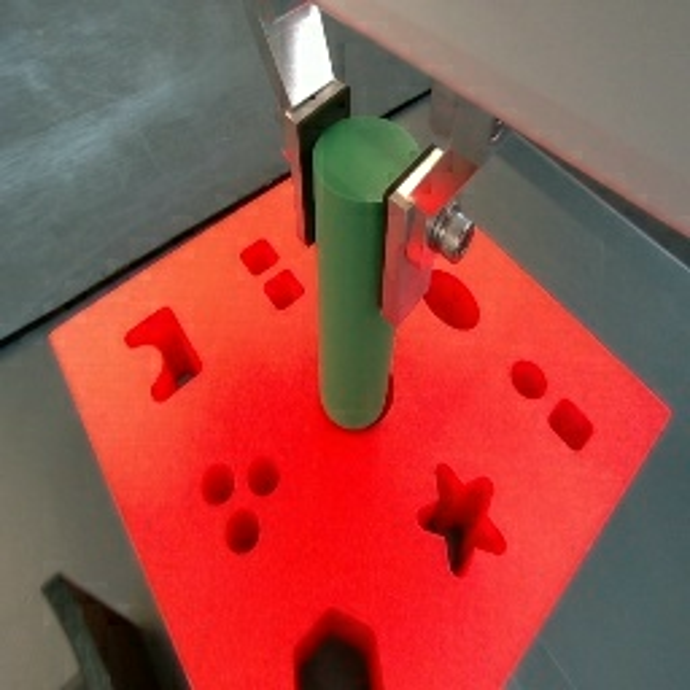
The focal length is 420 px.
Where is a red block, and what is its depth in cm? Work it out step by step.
Pixel: (437, 540)
Opposite edges: (151, 586), (572, 319)
Apparent span = sqrt((572 - 151)^2 + (586 - 319)^2) = 499 px
Physical span ≈ 22.7 cm
Distance = focal length * physical span / apparent span = 420 * 22.7 / 499 = 19.1 cm
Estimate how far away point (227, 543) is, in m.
0.174
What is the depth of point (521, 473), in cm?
18.9
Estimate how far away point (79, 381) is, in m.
0.203
